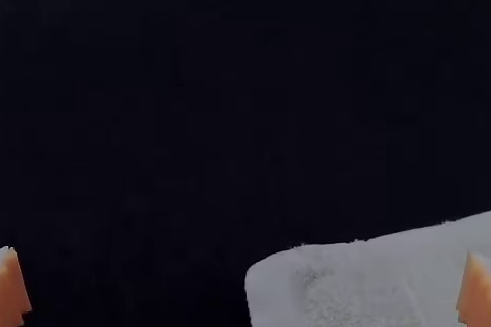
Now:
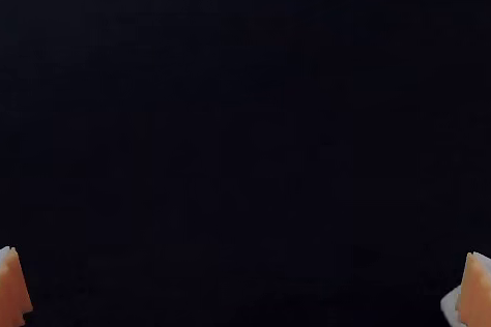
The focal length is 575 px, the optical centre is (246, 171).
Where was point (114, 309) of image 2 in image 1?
[165, 207]
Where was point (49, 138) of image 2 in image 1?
[95, 33]
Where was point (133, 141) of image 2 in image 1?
[188, 40]
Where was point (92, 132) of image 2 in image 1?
[143, 30]
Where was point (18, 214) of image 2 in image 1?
[57, 107]
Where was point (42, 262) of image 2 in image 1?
[84, 155]
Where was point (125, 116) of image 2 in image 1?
[179, 16]
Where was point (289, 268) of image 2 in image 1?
[356, 174]
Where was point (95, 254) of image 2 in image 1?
[145, 148]
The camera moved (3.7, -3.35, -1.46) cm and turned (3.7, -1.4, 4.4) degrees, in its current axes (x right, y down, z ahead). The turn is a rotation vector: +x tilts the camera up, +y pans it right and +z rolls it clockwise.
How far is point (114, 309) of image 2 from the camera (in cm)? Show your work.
Same point in image 1: (165, 207)
Lens distortion: too large to triangulate
Depth ≈ 26.9 cm
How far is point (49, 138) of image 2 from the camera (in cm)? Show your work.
Same point in image 1: (95, 33)
Lens distortion: too large to triangulate
Depth ≈ 34.2 cm
